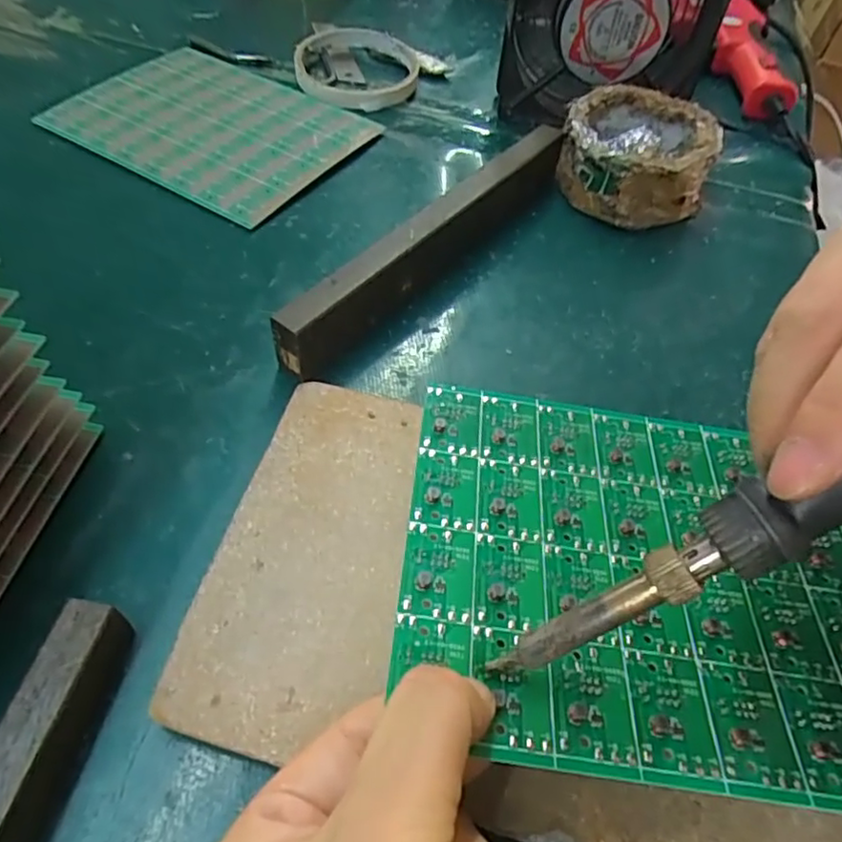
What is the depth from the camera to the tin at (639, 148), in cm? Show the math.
Edge pixels: (558, 157), (718, 157)
Physical size across the view ≈ 9.3 cm
Size in pixels = 718 - 558 = 160 px
Focal length ≈ 610 px
Depth = focal length * physical size / size in pixels = 610 * 9.3 / 160 = 35.5 cm
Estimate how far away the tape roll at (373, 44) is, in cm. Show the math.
Edge pixels: (293, 58), (418, 77)
Physical size across the view ≈ 8.8 cm
Size in pixels = sqrt((418 - 293)^2 + (77 - 58)^2) = 126 px
Depth = focal length * physical size / size in pixels = 610 * 8.8 / 126 = 42.6 cm
